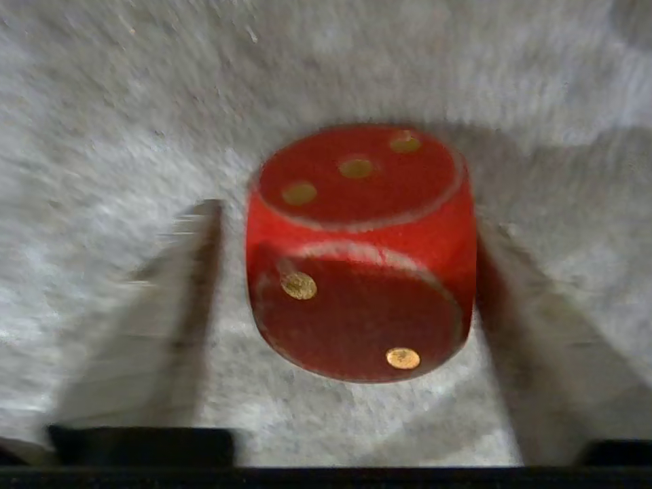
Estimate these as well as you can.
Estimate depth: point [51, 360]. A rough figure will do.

9 in

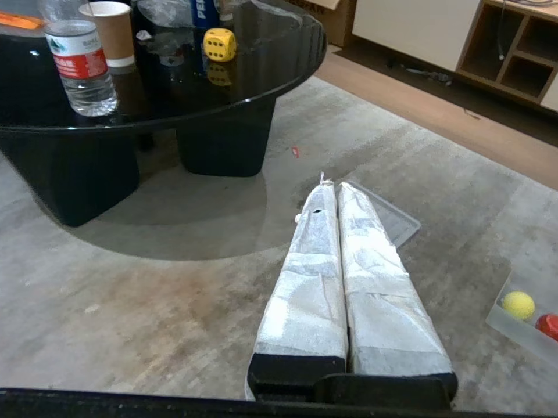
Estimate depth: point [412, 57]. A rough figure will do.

79 in

